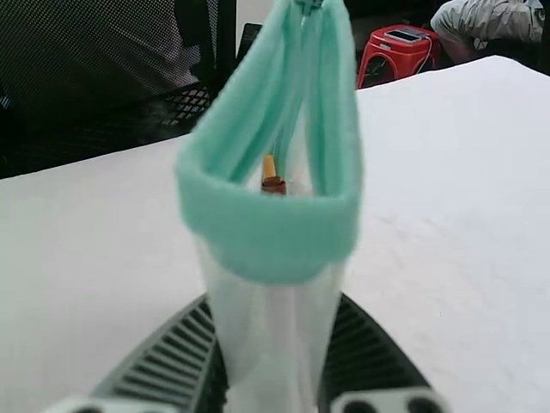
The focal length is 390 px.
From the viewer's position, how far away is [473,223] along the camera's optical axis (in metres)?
0.35

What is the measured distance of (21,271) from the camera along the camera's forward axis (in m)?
0.32

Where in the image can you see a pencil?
(271, 175)

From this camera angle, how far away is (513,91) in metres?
0.56

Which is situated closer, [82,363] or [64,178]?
[82,363]

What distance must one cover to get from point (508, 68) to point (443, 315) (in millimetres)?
513

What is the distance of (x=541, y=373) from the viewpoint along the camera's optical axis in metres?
0.25

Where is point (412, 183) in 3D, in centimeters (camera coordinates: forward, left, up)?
(40.0, -14.0, 2.5)

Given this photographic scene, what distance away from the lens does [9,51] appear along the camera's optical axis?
56.5 centimetres

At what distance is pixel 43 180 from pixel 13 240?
0.09 meters

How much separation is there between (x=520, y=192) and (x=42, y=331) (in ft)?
1.43

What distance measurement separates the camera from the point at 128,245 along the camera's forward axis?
342 mm

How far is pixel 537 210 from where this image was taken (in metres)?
0.36

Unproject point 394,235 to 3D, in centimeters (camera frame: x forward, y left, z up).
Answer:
(34.4, -10.4, -2.4)

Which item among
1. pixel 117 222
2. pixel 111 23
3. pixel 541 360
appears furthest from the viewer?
pixel 111 23

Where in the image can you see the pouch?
(271, 232)

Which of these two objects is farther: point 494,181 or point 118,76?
point 118,76

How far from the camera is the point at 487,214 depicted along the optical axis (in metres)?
0.36

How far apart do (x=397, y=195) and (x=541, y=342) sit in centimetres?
17.1
